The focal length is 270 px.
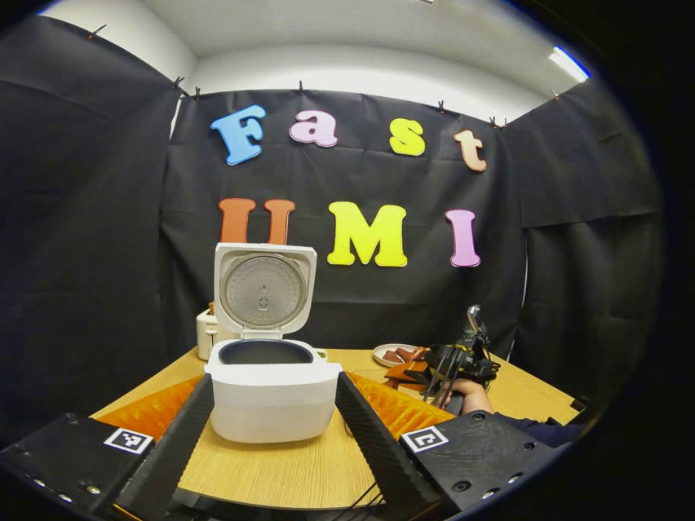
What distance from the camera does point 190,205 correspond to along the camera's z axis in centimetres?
90.7

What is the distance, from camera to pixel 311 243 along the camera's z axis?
3.439 ft

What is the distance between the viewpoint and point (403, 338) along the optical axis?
109.2cm

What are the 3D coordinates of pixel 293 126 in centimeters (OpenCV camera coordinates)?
(-21.1, -70.0, 103.2)

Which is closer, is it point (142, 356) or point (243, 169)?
point (142, 356)

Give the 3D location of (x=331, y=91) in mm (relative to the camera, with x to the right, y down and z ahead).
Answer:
(-15, -969, 1063)

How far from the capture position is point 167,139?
2.723 ft

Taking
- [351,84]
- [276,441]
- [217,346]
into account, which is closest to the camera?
[276,441]

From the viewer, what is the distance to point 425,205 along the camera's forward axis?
45.27 inches

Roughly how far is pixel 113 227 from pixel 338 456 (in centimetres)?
100.6

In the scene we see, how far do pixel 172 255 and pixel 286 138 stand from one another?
2.548 ft

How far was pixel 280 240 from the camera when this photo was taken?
1.021 m

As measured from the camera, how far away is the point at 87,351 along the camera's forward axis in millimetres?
479

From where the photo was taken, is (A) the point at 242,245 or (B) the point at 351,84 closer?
(A) the point at 242,245

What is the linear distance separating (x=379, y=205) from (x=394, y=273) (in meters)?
0.338

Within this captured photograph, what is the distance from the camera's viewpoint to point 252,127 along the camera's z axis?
0.989 m

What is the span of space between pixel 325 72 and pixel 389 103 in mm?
411

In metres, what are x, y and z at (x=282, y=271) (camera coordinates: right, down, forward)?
(-0.142, 0.029, 0.559)

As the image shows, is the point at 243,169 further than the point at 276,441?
Yes

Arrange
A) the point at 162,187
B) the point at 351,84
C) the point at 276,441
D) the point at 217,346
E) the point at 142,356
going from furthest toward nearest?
the point at 351,84 → the point at 162,187 → the point at 142,356 → the point at 217,346 → the point at 276,441

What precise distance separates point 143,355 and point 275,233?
814 mm

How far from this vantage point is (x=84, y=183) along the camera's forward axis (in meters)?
0.470

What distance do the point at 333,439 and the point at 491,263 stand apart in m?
1.154
